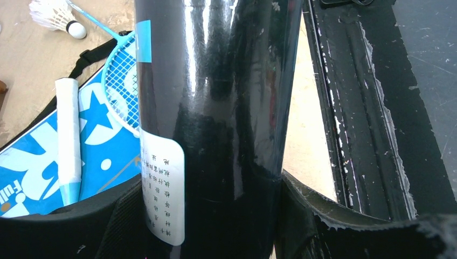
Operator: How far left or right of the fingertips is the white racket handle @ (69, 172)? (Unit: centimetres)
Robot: left 20.7
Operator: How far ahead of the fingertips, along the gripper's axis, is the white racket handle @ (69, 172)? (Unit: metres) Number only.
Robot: 0.083
